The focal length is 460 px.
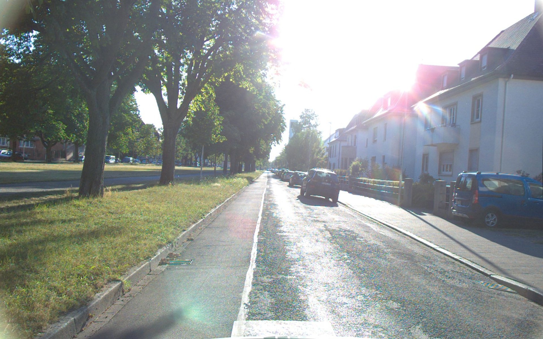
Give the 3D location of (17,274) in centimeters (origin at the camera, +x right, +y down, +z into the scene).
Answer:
(-302, 120, 534)

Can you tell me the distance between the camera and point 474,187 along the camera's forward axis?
15622 mm

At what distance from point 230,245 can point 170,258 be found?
165 centimetres

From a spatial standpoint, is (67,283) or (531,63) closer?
(67,283)

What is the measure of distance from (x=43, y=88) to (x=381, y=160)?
34.6m

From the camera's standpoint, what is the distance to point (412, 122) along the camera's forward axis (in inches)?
1742

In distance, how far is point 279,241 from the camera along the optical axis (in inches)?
403

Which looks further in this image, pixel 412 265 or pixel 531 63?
pixel 531 63

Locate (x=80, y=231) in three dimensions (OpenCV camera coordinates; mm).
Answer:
(-3650, 1148, 8526)

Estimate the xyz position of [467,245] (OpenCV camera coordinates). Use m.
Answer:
(4.91, 1.93, 11.70)

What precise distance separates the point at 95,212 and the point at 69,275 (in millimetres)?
6182

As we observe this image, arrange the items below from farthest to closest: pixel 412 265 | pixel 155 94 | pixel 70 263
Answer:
pixel 155 94
pixel 412 265
pixel 70 263

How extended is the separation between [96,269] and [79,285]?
0.69 meters

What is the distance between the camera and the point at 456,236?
43.0 ft

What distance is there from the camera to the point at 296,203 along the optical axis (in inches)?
858

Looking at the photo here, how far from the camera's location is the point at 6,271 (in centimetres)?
540

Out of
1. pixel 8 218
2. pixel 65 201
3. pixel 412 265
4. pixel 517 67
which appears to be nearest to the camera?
pixel 412 265

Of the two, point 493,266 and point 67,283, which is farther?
point 493,266

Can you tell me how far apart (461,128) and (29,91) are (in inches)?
941

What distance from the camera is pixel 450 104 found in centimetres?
3053

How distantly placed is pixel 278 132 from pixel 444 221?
54.5m

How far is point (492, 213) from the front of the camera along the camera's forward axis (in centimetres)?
1523

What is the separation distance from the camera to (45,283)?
515 cm
